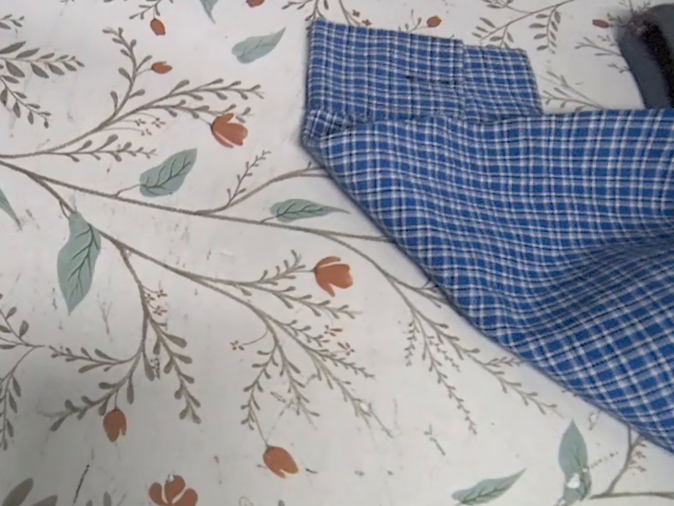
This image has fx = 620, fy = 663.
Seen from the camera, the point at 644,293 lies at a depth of 26 centimeters.
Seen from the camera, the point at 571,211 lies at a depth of 30 centimeters.
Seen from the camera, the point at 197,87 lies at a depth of 28 centimeters.
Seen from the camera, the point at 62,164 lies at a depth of 24 centimeters.
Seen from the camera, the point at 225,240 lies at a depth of 24 centimeters.
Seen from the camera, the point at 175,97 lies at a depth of 27 centimeters.
